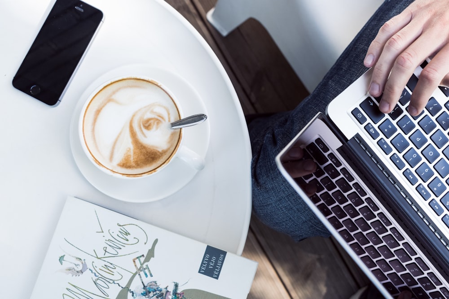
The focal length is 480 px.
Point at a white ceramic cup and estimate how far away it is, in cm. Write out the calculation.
Pixel: (133, 128)
Endpoints: (84, 105), (204, 162)
Span in the image = sqrt((204 - 84)^2 + (162 - 105)^2) = 133 px
Physical span ≈ 14.4 cm
Depth = focal length * physical span / span in the image = 480 * 14.4 / 133 = 52.0 cm
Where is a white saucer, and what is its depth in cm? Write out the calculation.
Pixel: (169, 172)
Endpoints: (114, 197), (182, 79)
Span in the image = sqrt((182 - 114)^2 + (197 - 79)^2) = 136 px
Physical span ≈ 15.4 cm
Depth = focal length * physical span / span in the image = 480 * 15.4 / 136 = 54.4 cm
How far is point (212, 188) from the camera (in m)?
0.55
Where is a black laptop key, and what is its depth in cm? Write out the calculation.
Pixel: (371, 110)
Endpoints: (364, 100), (380, 120)
Span in the image = sqrt((380 - 364)^2 + (120 - 100)^2) = 26 px
Physical span ≈ 2.7 cm
Depth = focal length * physical span / span in the image = 480 * 2.7 / 26 = 49.8 cm
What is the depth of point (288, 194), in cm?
61.5
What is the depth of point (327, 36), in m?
0.63
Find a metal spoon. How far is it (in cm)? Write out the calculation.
Pixel: (188, 121)
Endpoints: (170, 126), (207, 116)
Span in the image = sqrt((207 - 170)^2 + (126 - 116)^2) = 38 px
Physical span ≈ 4.1 cm
Depth = focal length * physical span / span in the image = 480 * 4.1 / 38 = 51.8 cm
